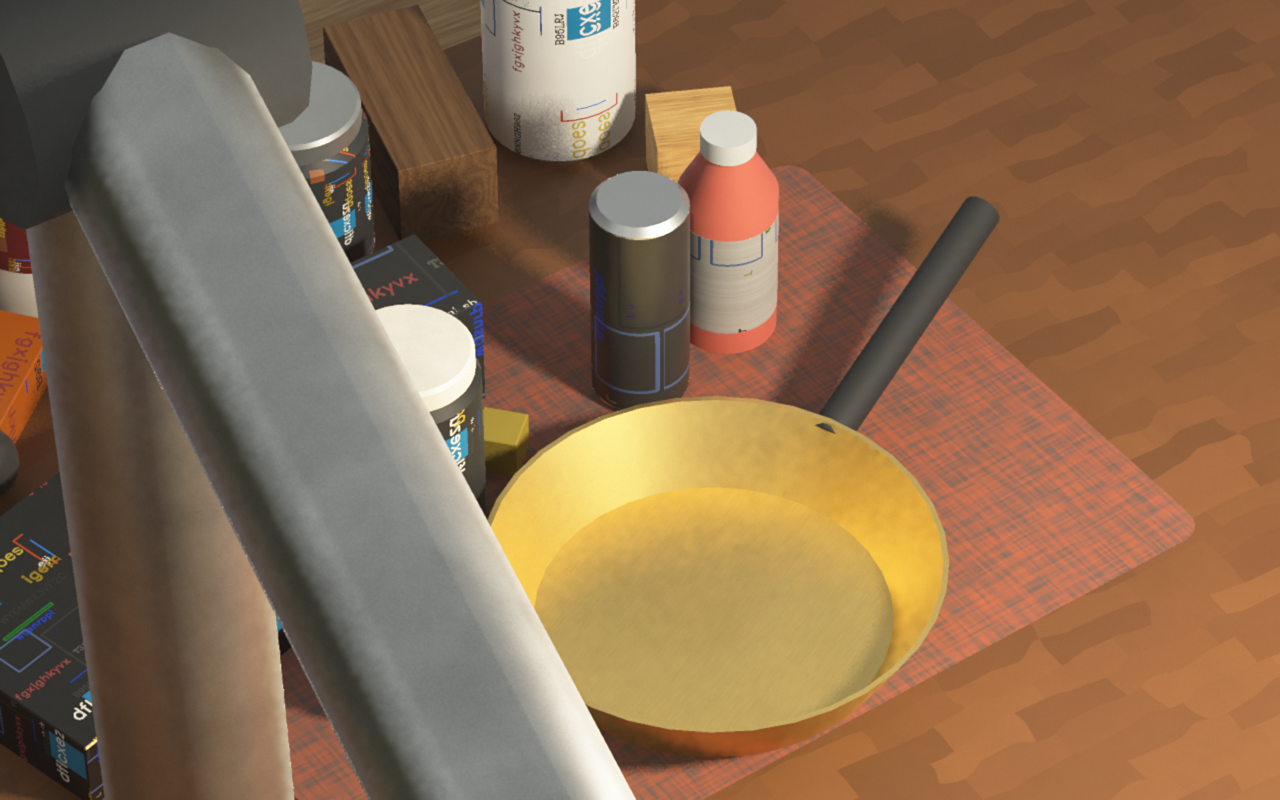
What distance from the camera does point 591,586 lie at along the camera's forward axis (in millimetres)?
2617

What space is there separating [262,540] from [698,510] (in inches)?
34.62

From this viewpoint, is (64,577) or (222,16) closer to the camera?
(222,16)

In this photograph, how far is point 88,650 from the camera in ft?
6.977

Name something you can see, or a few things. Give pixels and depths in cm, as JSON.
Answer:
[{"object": "block", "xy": [417, 125], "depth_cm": 280.3}, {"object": "can", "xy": [639, 289], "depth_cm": 264.8}]

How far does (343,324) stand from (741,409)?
0.852 meters

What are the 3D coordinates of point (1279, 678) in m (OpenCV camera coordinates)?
(0.326, 0.142, 2.573)

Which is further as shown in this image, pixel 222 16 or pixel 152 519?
pixel 152 519

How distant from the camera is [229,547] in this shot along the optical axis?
81.51 inches

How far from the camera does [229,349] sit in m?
1.814

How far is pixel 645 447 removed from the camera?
2.659 metres

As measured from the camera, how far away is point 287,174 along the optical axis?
186.7 centimetres

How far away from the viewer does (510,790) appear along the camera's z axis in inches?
67.44

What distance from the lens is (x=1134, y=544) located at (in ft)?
8.670

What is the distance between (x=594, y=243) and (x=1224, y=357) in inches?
14.23

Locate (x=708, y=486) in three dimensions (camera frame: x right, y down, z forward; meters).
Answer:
(0.036, 0.046, 2.669)

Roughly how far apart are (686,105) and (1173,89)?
0.964 ft
